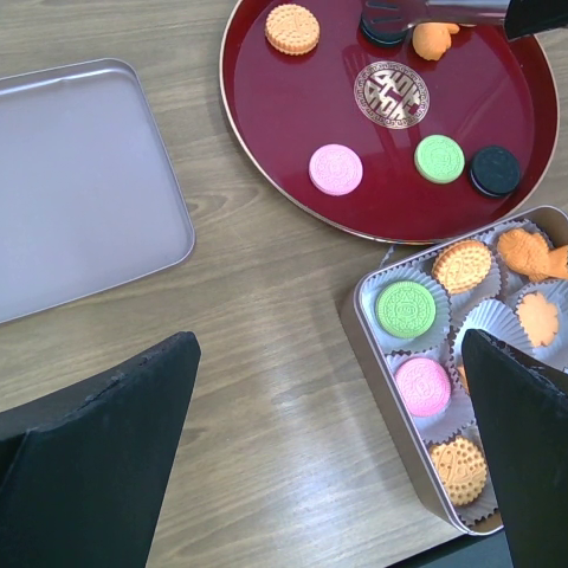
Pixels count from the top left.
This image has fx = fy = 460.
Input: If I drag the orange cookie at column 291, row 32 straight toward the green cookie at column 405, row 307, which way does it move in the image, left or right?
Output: Right.
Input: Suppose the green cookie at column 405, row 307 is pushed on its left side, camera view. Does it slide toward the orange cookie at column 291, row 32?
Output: No.
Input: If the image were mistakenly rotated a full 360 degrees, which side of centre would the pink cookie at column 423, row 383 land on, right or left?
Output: Right.
